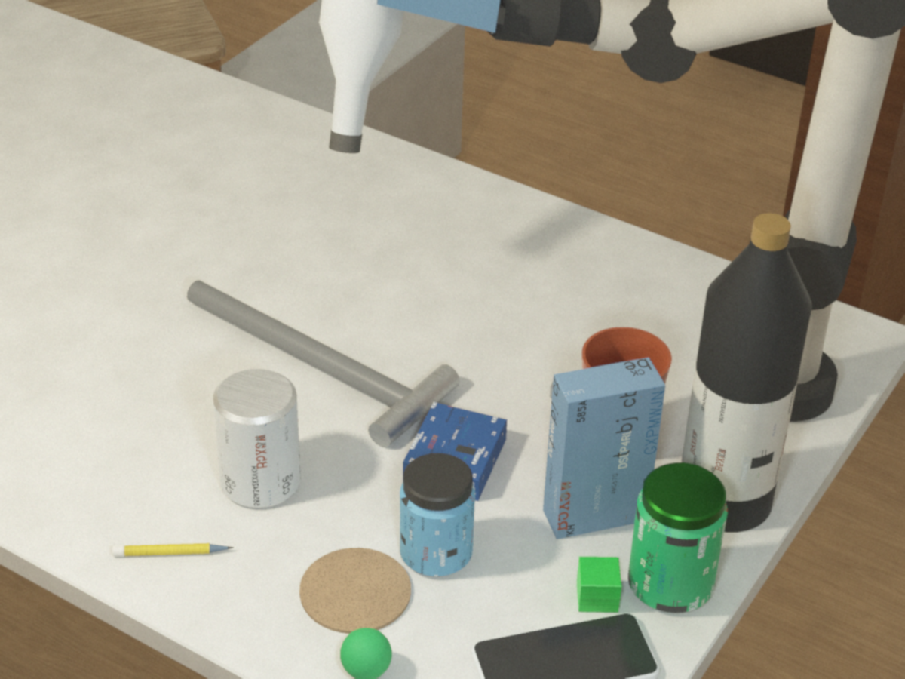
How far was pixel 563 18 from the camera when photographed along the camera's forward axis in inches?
62.51

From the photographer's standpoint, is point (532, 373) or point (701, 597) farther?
point (532, 373)

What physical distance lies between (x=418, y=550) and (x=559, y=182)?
7.244ft

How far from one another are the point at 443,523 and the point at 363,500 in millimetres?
140

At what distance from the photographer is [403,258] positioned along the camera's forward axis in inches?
73.11

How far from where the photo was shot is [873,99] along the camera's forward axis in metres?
1.457

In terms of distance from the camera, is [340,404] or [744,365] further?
[340,404]

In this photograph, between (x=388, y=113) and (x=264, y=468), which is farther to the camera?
(x=388, y=113)

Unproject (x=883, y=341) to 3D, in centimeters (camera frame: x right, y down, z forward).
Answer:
(44.4, 0.2, 176.6)

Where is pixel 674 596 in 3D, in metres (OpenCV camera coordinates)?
(0.188, 0.218, 1.454)

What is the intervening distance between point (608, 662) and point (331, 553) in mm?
265

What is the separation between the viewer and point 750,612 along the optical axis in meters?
2.700

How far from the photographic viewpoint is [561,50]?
4.038 metres

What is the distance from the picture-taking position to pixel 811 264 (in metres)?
1.552

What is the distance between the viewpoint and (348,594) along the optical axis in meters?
1.477

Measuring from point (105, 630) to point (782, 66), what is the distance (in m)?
2.120

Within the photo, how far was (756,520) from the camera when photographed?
155.0 centimetres

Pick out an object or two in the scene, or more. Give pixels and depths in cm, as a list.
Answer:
- phone (570, 652): 142.8 cm
- pen (167, 549): 150.7 cm
